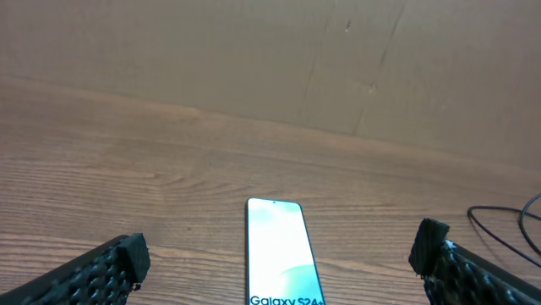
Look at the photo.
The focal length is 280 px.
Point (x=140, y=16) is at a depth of 49.6 cm.
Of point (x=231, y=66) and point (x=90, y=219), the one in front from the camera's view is point (x=90, y=219).
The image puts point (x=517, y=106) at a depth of 66.5 cm.
